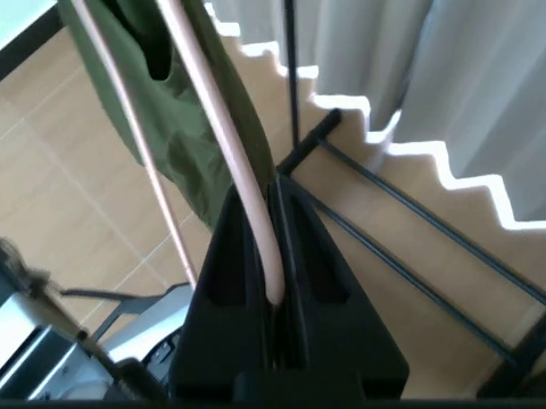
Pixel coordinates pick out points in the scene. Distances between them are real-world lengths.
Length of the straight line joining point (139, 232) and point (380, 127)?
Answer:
The 3D distance between point (139, 232) and point (380, 127) comes to 0.770 m.
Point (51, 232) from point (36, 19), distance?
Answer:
The distance separating point (51, 232) and point (36, 19) is roughly 0.867 m.
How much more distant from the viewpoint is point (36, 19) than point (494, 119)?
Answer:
How much farther point (36, 19) is than point (494, 119) from the camera: 0.523 m.
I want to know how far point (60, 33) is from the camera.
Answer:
The scene depth at point (60, 33) is 1.411 m.
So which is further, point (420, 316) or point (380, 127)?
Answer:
Of point (420, 316) and point (380, 127), the more remote from the camera is point (380, 127).
